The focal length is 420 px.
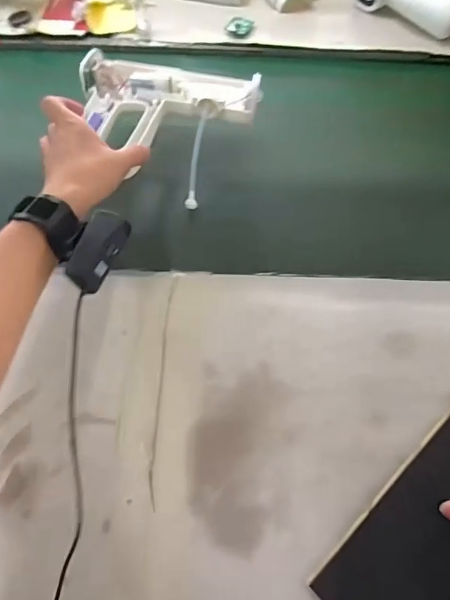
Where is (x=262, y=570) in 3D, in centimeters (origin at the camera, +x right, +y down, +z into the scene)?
(3.2, 23.3, 35.6)

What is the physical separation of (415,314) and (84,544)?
15.38 inches

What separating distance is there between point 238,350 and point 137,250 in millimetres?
206

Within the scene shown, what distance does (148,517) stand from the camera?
0.377 metres

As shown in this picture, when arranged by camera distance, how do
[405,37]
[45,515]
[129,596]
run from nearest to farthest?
1. [129,596]
2. [45,515]
3. [405,37]

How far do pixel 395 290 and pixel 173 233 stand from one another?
283 millimetres

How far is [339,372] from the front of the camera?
1.396 ft

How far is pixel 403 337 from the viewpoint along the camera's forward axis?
44.2 centimetres

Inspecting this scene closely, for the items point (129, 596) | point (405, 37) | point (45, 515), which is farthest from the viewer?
point (405, 37)

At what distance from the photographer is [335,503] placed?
377 millimetres

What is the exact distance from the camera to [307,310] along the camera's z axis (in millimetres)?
450

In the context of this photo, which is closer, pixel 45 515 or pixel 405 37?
pixel 45 515

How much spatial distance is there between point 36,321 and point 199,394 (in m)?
0.189

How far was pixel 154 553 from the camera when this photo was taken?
1.197 feet

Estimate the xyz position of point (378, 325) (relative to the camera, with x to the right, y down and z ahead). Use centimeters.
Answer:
(16.4, 2.8, 44.6)

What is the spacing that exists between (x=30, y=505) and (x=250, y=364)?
242mm

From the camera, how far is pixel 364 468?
38.7 cm

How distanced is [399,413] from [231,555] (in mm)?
204

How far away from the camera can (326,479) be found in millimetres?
385

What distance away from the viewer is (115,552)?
0.366 m

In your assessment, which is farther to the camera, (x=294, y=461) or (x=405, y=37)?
(x=405, y=37)

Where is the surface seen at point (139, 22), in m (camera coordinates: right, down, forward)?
(-0.133, -0.434, 0.687)

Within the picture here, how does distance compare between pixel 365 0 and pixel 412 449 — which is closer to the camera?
pixel 412 449
